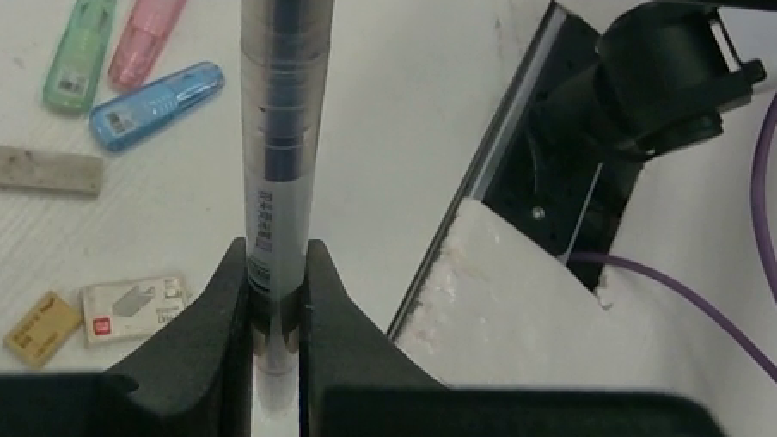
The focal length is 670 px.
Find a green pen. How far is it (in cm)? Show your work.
Location: (79, 59)
Edge pixels: (62, 39), (105, 51)
Size in the image = √((105 - 62)² + (51 - 39)²) = 45 px
Real size ≈ 2.4 cm
Distance = focal length × real size / size in the image = 670 × 2.4 / 45 = 35.7 cm
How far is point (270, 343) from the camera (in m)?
0.12
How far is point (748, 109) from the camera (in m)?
0.60
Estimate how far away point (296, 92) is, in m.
0.09
